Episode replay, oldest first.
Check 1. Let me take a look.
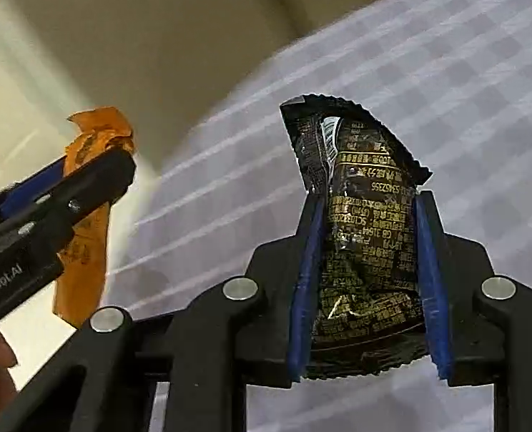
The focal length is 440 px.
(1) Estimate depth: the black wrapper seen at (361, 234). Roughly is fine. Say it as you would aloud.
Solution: eleven centimetres
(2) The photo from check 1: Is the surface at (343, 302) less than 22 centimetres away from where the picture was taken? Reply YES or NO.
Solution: YES
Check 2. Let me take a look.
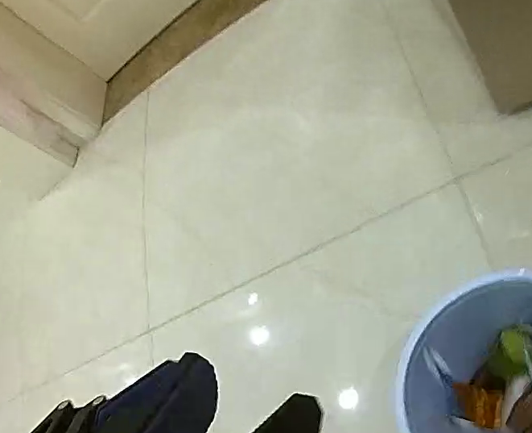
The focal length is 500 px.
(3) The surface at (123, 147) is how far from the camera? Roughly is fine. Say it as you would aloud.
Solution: one hundred sixty centimetres
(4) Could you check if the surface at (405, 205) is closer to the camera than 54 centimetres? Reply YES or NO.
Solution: NO
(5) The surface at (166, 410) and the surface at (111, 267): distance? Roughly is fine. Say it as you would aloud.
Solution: one hundred thirty-eight centimetres
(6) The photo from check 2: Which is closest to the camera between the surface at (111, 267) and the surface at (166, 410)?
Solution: the surface at (166, 410)
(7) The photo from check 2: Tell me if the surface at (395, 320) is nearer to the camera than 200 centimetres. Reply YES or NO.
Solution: YES
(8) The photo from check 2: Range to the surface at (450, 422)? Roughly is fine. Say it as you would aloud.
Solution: fifty-five centimetres
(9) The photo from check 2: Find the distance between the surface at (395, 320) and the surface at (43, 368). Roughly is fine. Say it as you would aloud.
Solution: one hundred twenty-five centimetres
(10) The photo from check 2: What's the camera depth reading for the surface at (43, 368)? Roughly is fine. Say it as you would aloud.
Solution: one hundred fifty centimetres
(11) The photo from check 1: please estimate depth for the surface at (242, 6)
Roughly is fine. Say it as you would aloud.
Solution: eighty-one centimetres
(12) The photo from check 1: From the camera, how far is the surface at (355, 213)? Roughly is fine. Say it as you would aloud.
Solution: eleven centimetres
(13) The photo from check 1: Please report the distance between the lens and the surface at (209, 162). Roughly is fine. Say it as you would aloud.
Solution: thirty-two centimetres
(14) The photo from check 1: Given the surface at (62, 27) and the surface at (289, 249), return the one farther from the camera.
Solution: the surface at (62, 27)
